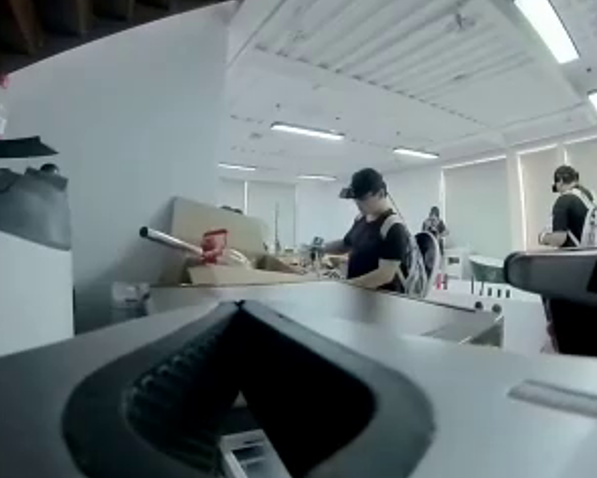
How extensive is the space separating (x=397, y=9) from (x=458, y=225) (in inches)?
197.57

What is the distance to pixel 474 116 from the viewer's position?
4.75 metres

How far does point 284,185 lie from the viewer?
550.1 cm

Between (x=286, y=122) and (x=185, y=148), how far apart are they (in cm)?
299.8

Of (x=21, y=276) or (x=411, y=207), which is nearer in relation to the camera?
(x=21, y=276)

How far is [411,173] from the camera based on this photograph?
20.751ft

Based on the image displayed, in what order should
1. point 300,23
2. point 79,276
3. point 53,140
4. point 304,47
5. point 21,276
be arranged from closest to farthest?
point 21,276 → point 53,140 → point 79,276 → point 300,23 → point 304,47

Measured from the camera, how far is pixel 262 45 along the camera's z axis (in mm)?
2533

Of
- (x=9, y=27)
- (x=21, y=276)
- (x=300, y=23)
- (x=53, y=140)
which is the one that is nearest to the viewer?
(x=21, y=276)

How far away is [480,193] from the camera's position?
5837mm

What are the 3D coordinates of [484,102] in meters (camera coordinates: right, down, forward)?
(2.903, -1.890, 4.097)

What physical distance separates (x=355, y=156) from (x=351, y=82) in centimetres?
226.0

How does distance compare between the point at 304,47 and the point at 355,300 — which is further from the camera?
the point at 304,47

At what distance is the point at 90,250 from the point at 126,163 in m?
0.52

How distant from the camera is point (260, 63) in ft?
8.79

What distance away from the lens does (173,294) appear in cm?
66.1

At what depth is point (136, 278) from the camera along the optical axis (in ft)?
5.20

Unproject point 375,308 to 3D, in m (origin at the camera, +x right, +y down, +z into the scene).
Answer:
(0.164, 0.151, 0.677)

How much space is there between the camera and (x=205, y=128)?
173.5 centimetres

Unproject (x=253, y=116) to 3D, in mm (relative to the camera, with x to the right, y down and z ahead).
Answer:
(-641, -1824, 4290)

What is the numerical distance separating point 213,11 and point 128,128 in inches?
41.01

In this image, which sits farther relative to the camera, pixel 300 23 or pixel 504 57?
pixel 504 57

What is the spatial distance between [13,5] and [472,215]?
703.3 centimetres
